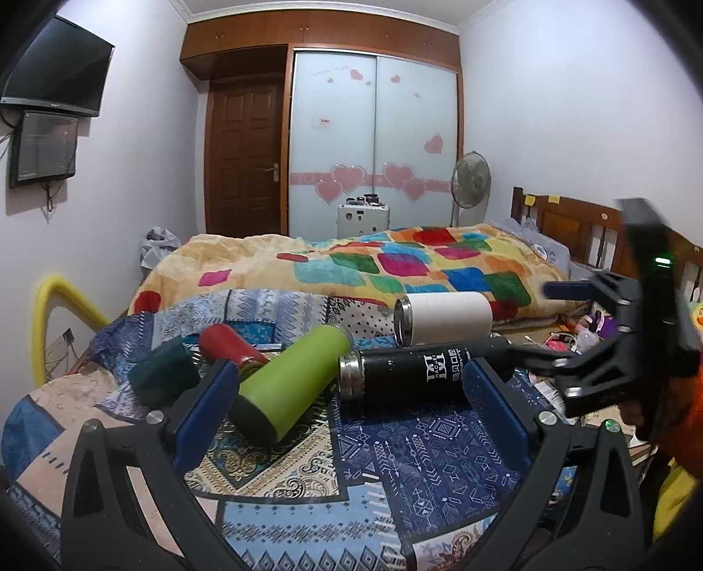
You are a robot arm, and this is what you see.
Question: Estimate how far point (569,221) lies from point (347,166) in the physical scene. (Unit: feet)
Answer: approximately 5.3 feet

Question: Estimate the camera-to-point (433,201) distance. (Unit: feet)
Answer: approximately 7.1 feet

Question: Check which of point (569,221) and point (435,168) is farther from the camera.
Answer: point (435,168)

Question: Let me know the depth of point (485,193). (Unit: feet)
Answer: approximately 5.7 feet

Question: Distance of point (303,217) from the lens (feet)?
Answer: approximately 6.8 feet

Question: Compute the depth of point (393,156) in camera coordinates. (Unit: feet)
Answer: approximately 6.6 feet

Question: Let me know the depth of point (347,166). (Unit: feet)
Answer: approximately 6.5 feet

